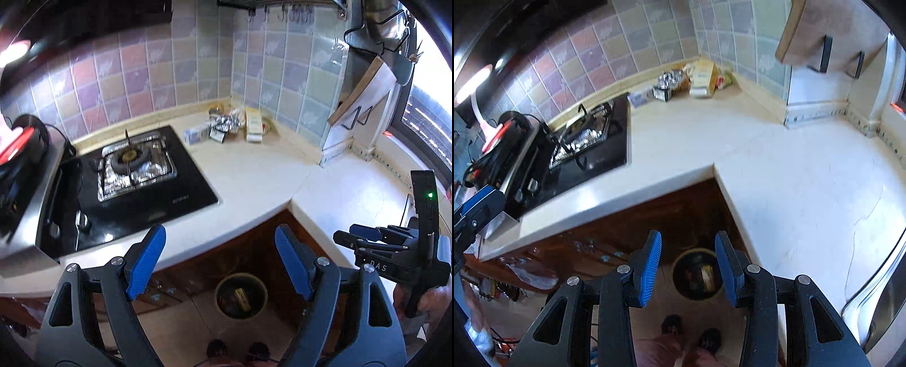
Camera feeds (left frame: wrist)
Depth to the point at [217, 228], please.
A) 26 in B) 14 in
B) 14 in
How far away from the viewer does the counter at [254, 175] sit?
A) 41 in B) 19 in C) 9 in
B) 19 in
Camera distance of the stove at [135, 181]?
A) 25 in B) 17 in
B) 17 in
